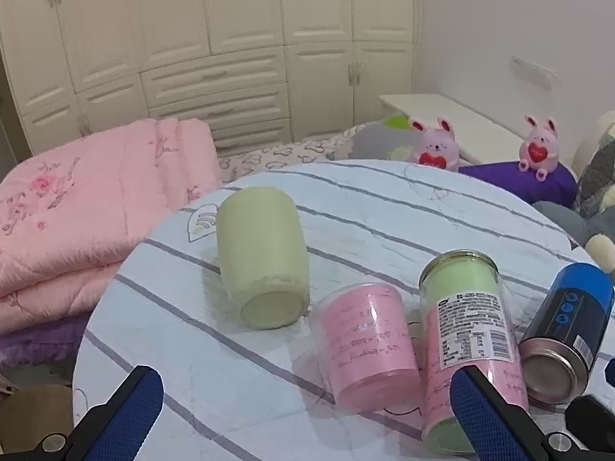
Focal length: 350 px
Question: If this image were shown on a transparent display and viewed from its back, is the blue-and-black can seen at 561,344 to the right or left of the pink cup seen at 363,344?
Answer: left

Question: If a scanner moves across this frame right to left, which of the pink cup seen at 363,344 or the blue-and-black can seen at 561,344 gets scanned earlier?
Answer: the blue-and-black can

